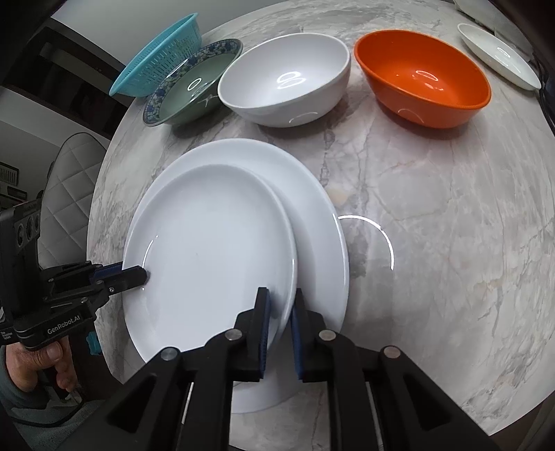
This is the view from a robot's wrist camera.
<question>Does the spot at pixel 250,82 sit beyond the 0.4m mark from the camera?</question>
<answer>Nope.</answer>
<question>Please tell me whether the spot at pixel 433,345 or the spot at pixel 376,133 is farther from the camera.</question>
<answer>The spot at pixel 376,133.</answer>
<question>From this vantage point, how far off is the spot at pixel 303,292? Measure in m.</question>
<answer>0.119m.</answer>
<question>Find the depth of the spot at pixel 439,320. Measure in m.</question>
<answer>0.103m.</answer>
